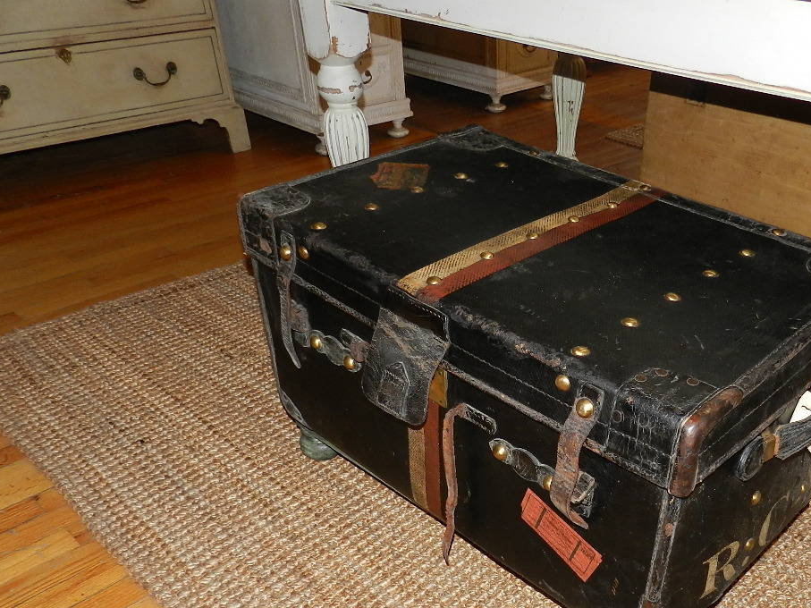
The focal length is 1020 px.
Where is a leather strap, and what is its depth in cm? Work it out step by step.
Location: (452, 464)
Opposite edges: (443, 559), (465, 404)
Span in the image = sqrt((465 - 443)^2 + (559 - 404)^2) = 157 px
Actual span ≈ 18.7 cm
Distance from the camera = focal length * actual span / span in the image = 1020 * 18.7 / 157 = 121.5 cm
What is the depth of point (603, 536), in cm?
114.3
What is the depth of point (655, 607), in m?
1.151
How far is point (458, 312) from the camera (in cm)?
114.3
